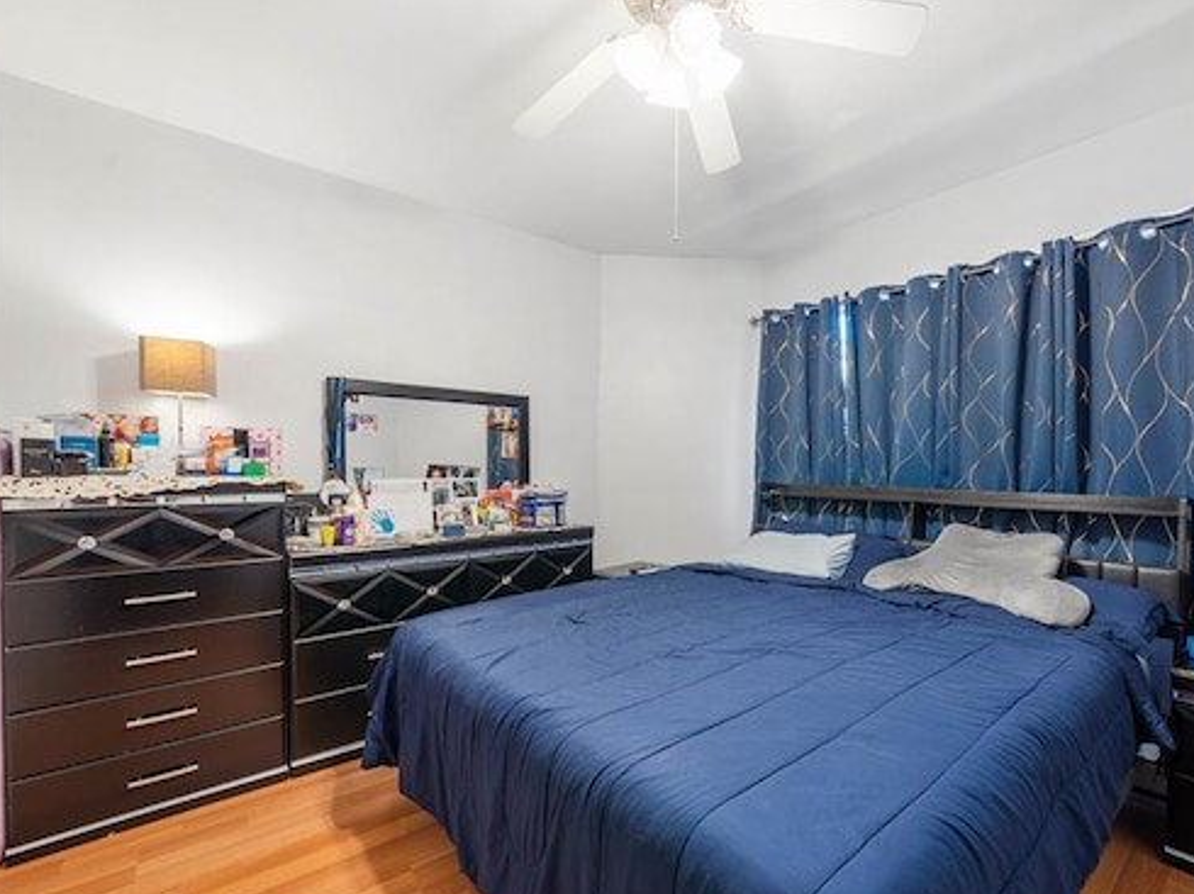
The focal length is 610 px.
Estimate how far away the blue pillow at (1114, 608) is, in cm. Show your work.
Opposite edges: (1067, 580), (1163, 601)
Physical size ≈ 33.5 cm
Size in the image = √((1163 - 1067)² + (601 - 580)²) = 98 px
Depth = focal length × physical size / size in the image = 610 × 33.5 / 98 = 208.5 cm
